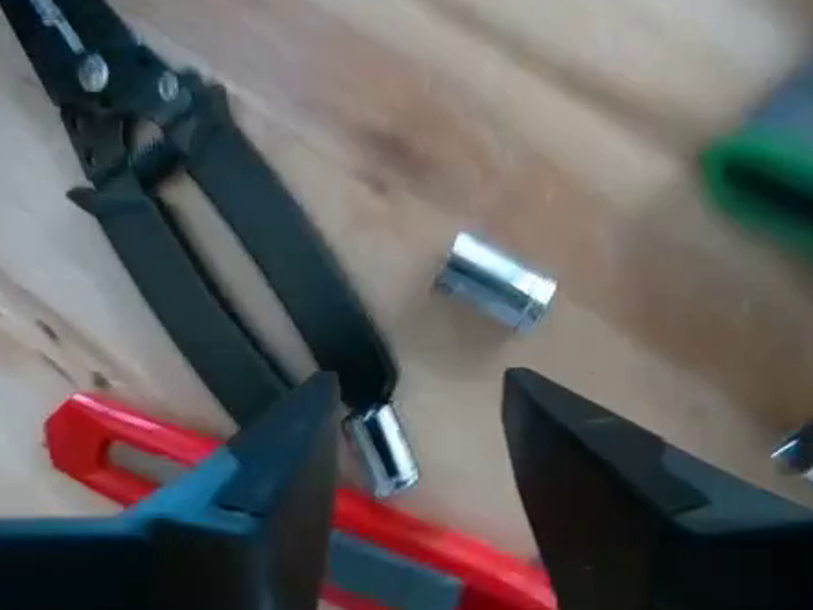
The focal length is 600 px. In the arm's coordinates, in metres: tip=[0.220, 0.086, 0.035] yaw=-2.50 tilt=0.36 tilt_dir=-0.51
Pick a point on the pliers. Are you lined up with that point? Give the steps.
Pliers: pixel (162, 267)
Going straight down, the gripper lands at: (437, 355)
Error right in the picture: about -0.073 m
Error up in the picture: about 0.023 m
Picture right, in the arm's axes = (cos(yaw), sin(yaw)) = (cos(-2.50), sin(-2.50)) = (-0.801, -0.598)
Picture up, in the arm's axes = (-sin(yaw), cos(yaw)) = (0.598, -0.801)
Move = error right * picture right + error up * picture up = -0.073 * (-0.801, -0.598) + 0.023 * (0.598, -0.801) = (0.072, 0.025) m
Goal = tip + move = (0.220, 0.086) + (0.072, 0.025) = (0.292, 0.111) m
Length of the move = sqrt(0.072^2 + 0.025^2) = 0.076 m
Lined up (within 0.02 m)? 0.076 >= 0.02, so no
